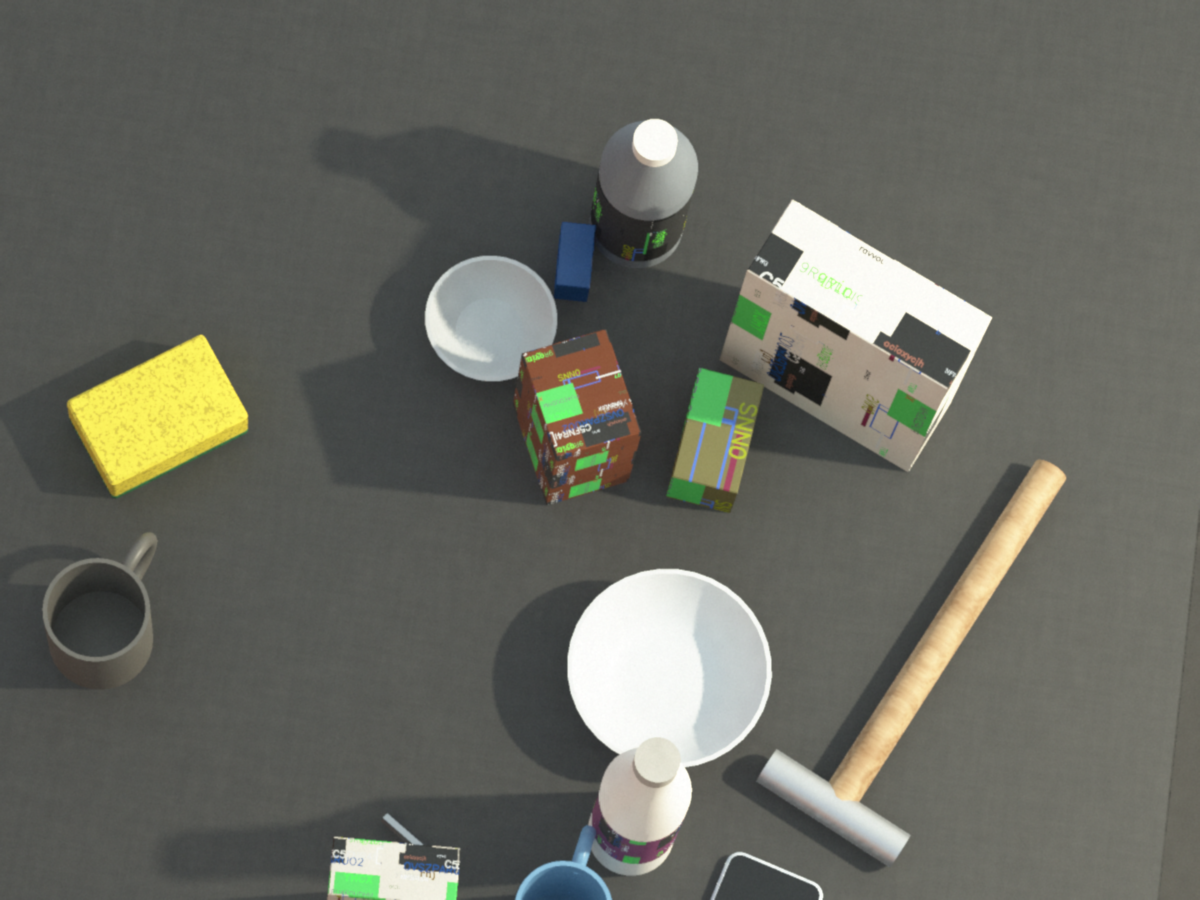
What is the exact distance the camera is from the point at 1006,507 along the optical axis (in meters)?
3.184

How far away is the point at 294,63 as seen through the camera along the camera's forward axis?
325.9 cm

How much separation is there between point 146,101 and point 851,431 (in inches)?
22.13

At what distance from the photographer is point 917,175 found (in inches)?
128.63

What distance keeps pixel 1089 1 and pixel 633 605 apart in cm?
58.3

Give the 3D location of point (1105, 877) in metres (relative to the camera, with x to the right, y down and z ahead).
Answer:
(0.352, 0.298, 3.127)

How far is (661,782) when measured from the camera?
2889 millimetres

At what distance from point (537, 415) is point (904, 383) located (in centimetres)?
25.5

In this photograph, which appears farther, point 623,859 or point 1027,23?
point 1027,23

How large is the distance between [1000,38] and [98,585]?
77.8 cm

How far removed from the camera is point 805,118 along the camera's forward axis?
3.274m

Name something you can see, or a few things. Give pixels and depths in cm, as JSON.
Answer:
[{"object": "bottle", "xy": [643, 193], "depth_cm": 310.6}, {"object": "box", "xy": [576, 417], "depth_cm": 307.0}]

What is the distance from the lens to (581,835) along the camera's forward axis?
9.914 ft

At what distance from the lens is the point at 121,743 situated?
122.29 inches

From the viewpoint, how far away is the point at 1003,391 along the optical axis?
3224mm

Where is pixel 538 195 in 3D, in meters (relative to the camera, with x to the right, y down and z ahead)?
(-0.044, -0.184, 3.243)
